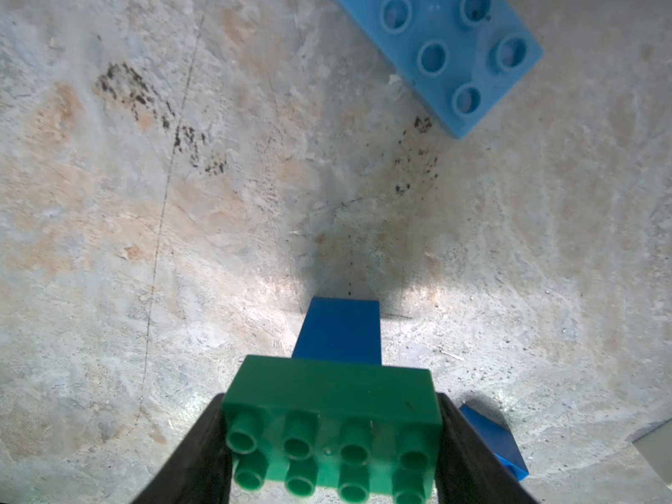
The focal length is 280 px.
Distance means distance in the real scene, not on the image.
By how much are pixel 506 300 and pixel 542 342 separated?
2.8 centimetres

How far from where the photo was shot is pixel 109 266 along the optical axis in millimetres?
141

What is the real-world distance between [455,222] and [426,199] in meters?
0.015

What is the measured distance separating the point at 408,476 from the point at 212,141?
0.418 ft

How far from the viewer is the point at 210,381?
0.161 m

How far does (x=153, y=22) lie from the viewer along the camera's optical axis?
3.97 inches

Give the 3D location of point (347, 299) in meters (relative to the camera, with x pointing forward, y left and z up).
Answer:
(0.133, -0.006, -0.020)

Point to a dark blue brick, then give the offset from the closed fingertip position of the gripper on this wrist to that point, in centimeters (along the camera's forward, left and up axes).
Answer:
[338, 329], offset (2.1, -0.1, 2.0)

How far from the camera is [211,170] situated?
118 millimetres

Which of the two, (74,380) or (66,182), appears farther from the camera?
(74,380)

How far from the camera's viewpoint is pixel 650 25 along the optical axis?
87 millimetres

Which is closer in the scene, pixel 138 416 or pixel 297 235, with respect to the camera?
pixel 297 235

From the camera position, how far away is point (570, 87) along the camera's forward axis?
0.310 feet

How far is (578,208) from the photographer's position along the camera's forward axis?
108mm

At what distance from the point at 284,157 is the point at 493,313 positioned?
110 mm

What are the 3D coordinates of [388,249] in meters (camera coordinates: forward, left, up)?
(0.122, -0.023, 0.001)

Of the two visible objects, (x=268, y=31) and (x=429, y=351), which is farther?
(x=429, y=351)

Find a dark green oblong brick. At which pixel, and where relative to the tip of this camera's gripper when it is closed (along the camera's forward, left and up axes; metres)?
(331,418), offset (-0.018, 0.001, 0.007)

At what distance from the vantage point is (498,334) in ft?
0.429
